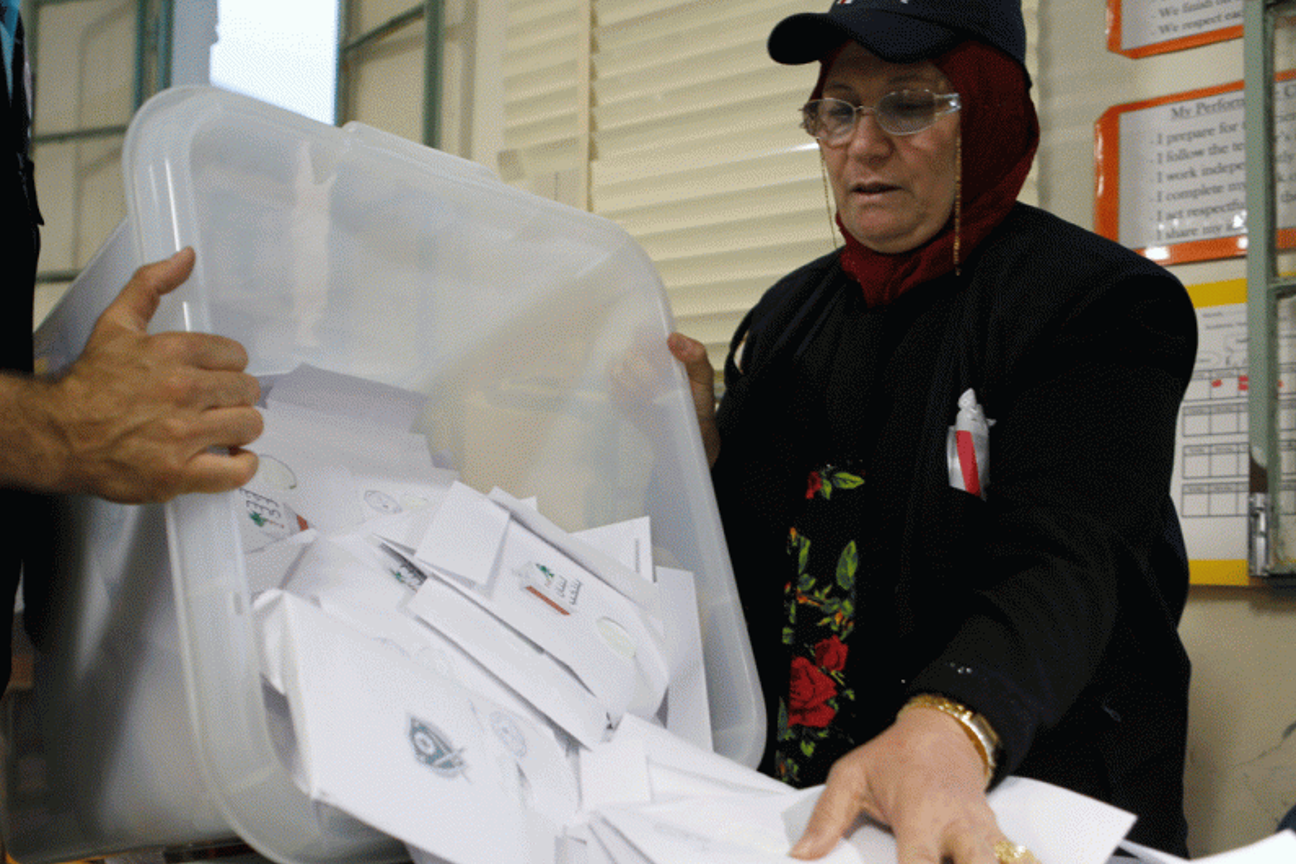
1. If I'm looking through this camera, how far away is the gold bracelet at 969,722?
roughly 87.3 cm
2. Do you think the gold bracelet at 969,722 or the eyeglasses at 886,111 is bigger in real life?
the eyeglasses
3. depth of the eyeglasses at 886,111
roughly 125.9 cm
